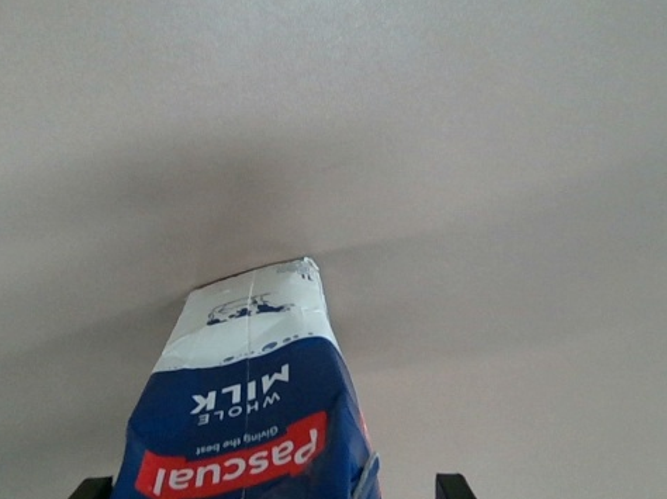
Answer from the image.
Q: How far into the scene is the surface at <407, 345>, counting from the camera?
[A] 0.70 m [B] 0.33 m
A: [B] 0.33 m
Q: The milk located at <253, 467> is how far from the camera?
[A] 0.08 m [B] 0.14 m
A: [B] 0.14 m
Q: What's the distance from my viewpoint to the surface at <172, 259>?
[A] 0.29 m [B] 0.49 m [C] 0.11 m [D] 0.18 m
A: [A] 0.29 m
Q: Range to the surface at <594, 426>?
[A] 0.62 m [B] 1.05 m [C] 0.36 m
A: [C] 0.36 m
